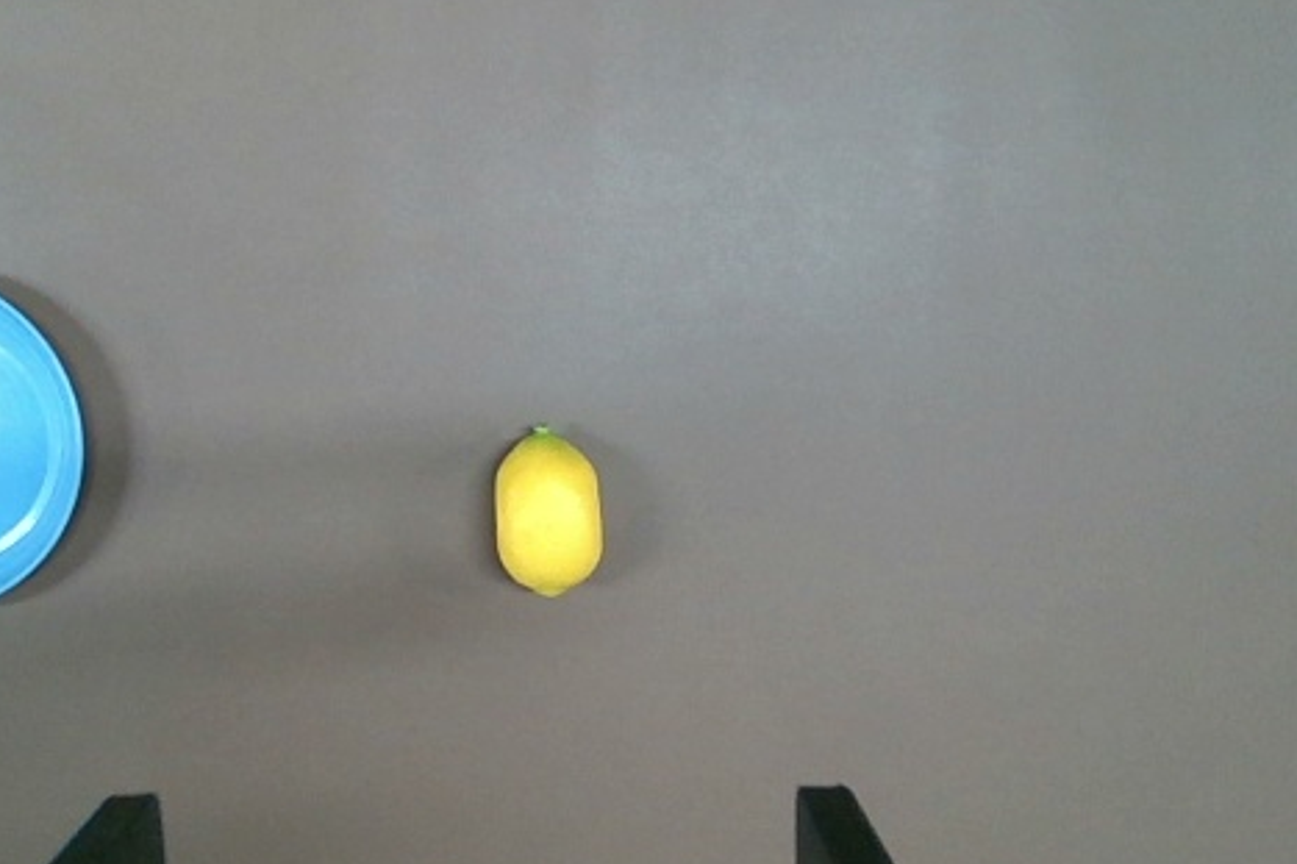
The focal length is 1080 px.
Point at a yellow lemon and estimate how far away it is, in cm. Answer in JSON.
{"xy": [551, 512], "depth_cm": 55.9}
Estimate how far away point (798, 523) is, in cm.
62.4
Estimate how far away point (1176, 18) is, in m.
0.59
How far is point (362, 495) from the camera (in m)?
0.62
